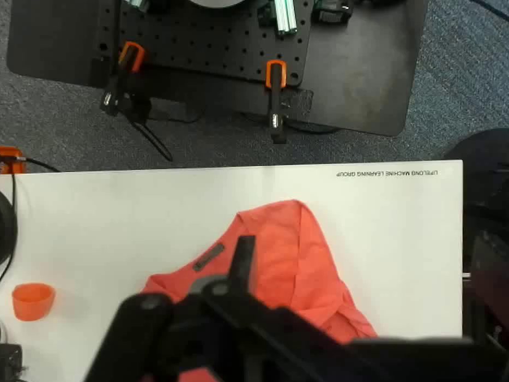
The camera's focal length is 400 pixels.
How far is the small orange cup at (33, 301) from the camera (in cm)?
66.3
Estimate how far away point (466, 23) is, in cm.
130.4
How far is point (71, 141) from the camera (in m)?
1.465
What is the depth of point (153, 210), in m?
0.662
